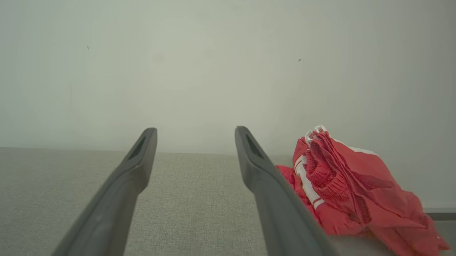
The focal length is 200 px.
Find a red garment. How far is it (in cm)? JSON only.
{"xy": [354, 197], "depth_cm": 22.6}
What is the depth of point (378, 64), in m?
0.49
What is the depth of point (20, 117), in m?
0.65
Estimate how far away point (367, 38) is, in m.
0.48
